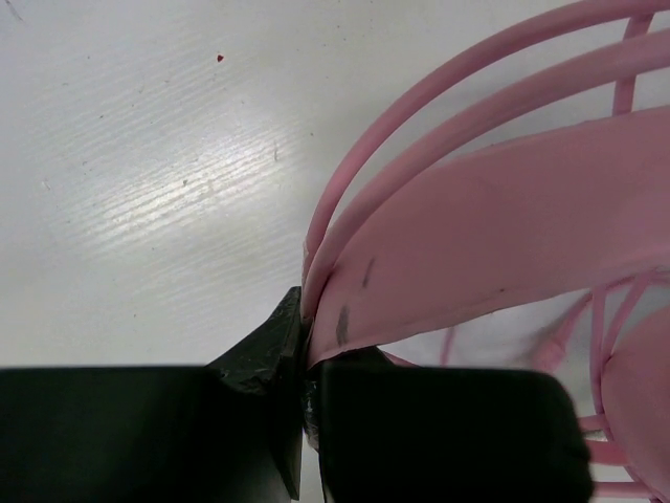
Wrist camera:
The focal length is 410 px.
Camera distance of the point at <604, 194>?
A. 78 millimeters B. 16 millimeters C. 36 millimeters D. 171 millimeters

A

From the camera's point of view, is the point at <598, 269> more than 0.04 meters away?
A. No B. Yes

B

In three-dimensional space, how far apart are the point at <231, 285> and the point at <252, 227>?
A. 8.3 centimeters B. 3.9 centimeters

B

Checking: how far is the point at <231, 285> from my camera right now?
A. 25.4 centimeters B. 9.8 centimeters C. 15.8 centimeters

A

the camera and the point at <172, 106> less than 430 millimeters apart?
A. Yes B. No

A

